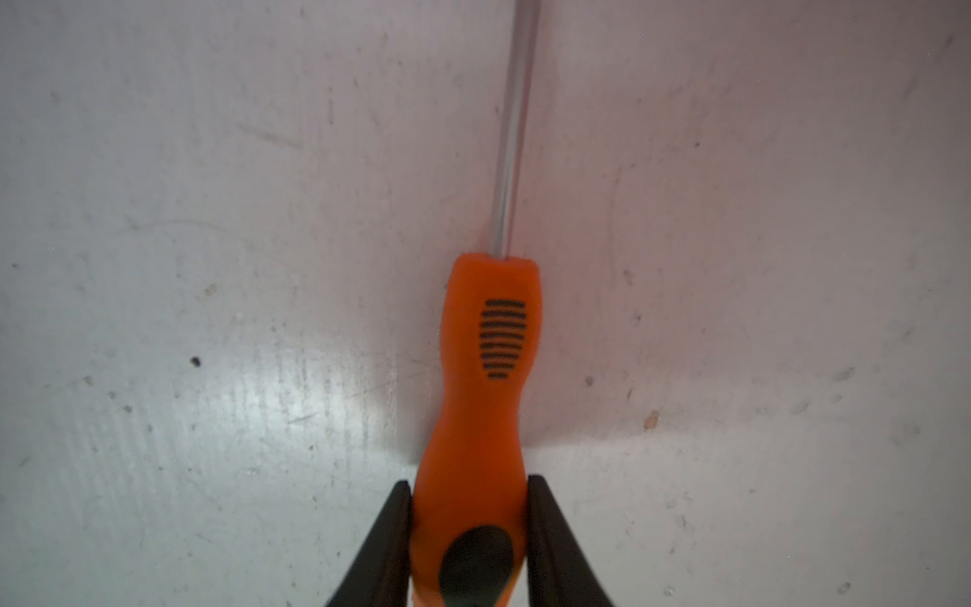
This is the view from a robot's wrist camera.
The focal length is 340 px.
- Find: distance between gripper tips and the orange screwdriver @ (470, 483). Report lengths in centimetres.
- approximately 2.2cm
